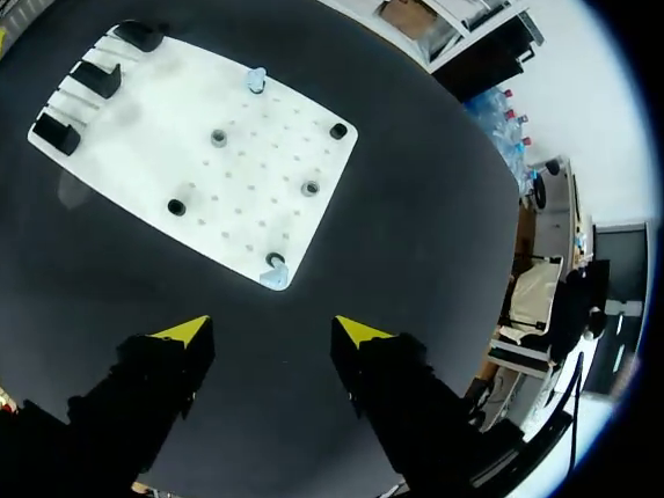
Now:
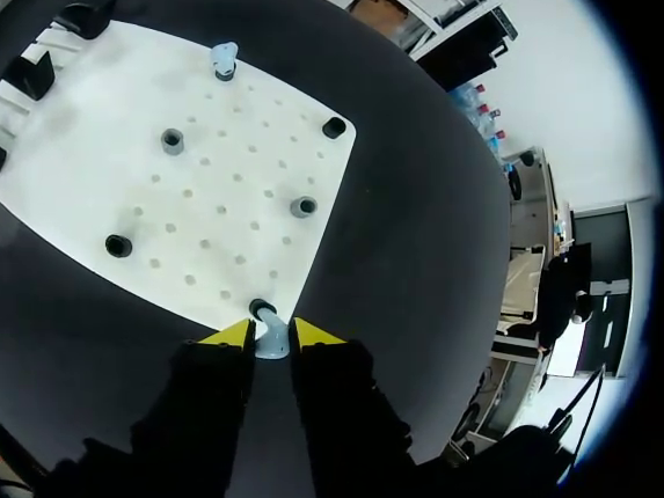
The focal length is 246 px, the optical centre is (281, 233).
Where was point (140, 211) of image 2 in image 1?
[193, 185]
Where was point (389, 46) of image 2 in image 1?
[400, 57]
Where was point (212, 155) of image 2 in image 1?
[246, 149]
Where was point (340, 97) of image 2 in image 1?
[349, 105]
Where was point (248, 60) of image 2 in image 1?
[275, 77]
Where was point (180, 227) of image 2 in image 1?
[221, 198]
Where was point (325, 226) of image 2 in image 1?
[326, 204]
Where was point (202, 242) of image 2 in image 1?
[236, 210]
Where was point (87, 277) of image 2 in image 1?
[147, 230]
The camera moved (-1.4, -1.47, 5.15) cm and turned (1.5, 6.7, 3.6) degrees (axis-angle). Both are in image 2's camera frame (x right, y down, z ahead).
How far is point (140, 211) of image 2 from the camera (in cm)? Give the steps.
In image 1: (193, 185)
Lens distortion: too large to triangulate
Depth by eye ≈ 11.1 cm
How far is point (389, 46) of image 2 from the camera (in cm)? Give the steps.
In image 1: (400, 57)
Lens distortion: too large to triangulate
Depth by eye ≈ 20.8 cm
